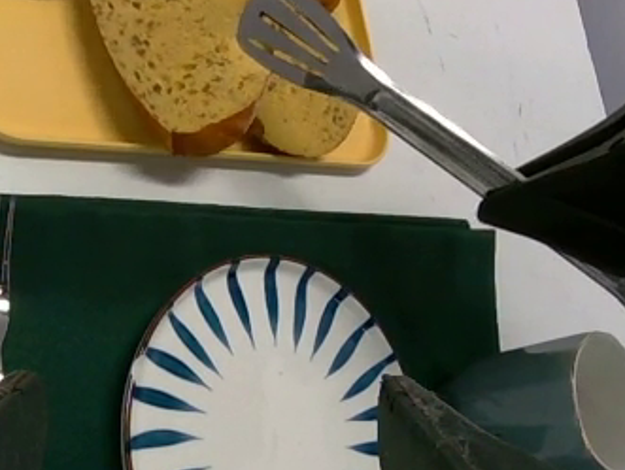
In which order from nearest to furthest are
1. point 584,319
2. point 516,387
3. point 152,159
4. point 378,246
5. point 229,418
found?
point 229,418, point 152,159, point 516,387, point 378,246, point 584,319

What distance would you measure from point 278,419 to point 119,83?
0.682 feet

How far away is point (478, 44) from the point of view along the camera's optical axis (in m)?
0.69

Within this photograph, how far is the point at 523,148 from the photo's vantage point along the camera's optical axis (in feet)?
2.27

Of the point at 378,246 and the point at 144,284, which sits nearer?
the point at 144,284

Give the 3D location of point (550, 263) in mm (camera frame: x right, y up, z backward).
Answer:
(205, -26, -667)

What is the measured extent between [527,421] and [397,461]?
335 millimetres

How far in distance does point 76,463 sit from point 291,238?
18.1cm

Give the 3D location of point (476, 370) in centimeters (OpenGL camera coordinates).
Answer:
(10.6, -8.9, -48.8)

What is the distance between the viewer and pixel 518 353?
471mm

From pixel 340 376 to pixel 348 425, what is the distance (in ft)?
0.10

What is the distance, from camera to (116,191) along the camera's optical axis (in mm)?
396

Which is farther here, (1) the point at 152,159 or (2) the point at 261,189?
(2) the point at 261,189

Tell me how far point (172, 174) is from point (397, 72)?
24.2 centimetres

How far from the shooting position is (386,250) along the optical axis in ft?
1.61

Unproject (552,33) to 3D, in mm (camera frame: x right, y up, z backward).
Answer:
(238, 200, -792)

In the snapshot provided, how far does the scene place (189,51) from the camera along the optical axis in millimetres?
410

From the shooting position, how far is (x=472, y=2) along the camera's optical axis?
2.307 feet

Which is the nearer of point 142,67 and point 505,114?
point 142,67

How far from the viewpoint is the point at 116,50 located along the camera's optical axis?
397mm

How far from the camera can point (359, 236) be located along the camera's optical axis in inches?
18.71

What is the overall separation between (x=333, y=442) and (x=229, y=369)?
0.274ft

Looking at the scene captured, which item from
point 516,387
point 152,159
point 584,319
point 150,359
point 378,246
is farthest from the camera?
point 584,319
